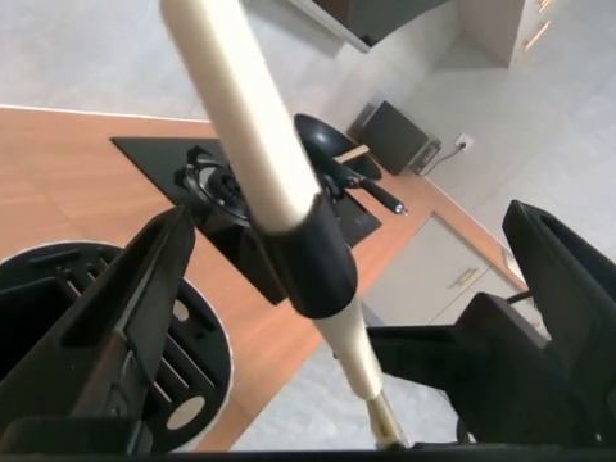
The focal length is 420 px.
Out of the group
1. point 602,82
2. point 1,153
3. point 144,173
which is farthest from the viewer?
point 602,82

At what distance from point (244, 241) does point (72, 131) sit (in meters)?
0.356

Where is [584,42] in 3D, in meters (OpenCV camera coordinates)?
(1.139, -0.774, 1.658)

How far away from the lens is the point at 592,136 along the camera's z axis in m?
1.709

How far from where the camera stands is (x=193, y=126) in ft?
3.474

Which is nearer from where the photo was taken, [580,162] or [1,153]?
[1,153]

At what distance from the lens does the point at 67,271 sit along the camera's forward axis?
9.53 inches

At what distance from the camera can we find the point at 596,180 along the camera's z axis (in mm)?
1734

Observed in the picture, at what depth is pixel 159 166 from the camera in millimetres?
815

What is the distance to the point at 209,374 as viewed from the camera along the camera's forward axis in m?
0.255

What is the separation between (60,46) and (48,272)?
642 mm

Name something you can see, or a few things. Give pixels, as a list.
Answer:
- black stove [232, 193]

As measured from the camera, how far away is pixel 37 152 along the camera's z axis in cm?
63.3

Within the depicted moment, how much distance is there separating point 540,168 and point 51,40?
1.850m

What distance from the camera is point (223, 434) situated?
45.5cm

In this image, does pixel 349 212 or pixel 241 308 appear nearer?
pixel 241 308

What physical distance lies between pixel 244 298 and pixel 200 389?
0.437 meters

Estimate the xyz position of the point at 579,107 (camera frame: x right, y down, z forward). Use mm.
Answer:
(1149, -524, 1706)
